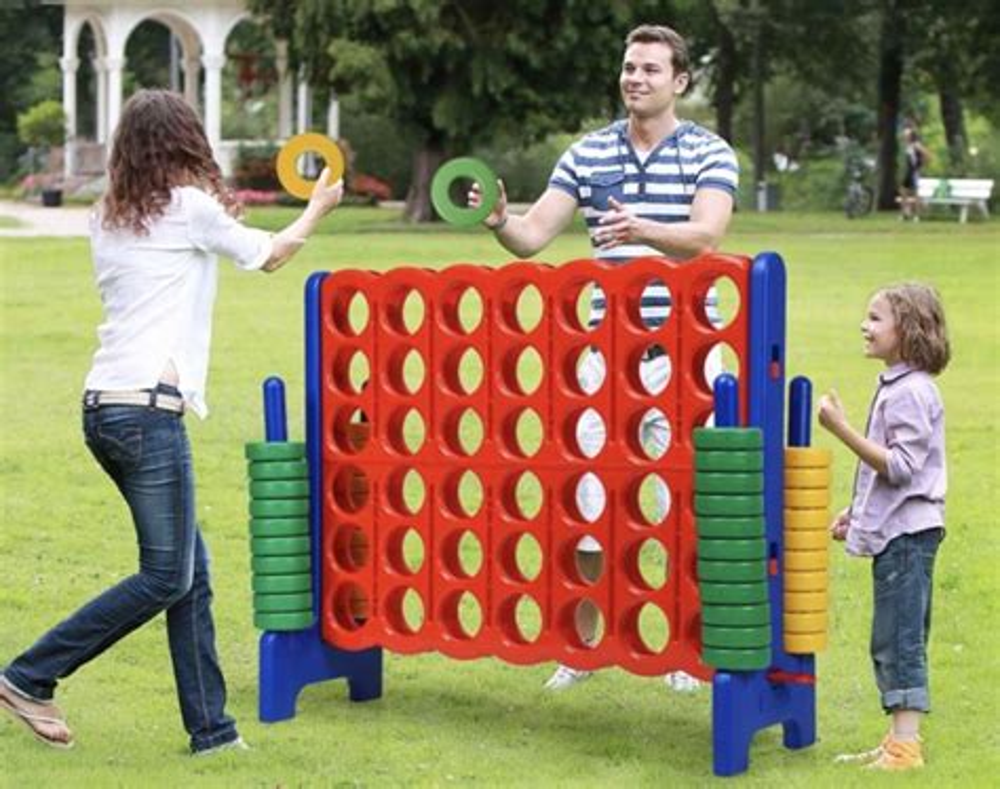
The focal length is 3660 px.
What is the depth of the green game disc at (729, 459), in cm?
981.4
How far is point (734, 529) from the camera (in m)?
9.84
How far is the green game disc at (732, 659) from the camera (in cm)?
995.5
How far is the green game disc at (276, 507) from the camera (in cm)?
1106.3
